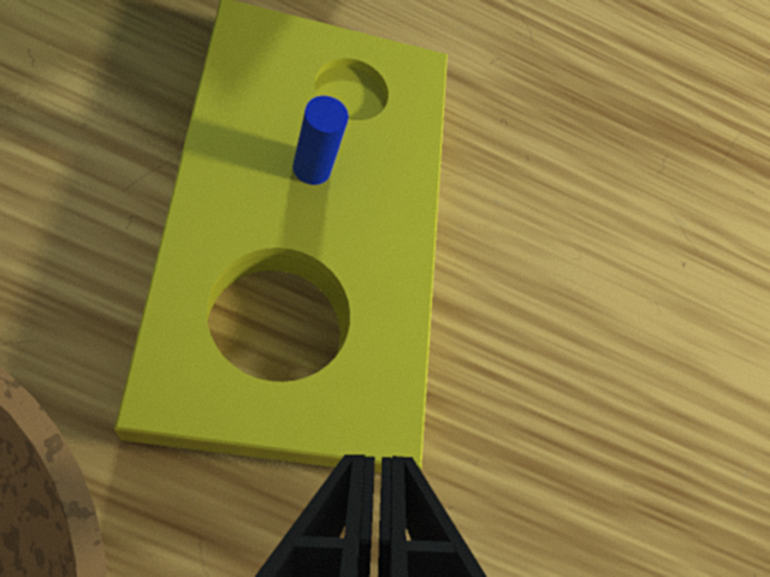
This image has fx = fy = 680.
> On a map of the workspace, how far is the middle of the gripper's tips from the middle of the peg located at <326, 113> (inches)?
3.1 inches
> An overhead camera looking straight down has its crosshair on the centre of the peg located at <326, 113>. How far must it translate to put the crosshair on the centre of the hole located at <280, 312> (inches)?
1.5 inches
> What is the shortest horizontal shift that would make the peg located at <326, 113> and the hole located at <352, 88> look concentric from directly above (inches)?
1.1 inches
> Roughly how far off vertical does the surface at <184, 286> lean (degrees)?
90°
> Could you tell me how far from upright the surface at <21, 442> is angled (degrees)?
29°
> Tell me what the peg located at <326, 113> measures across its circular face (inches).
0.4 inches
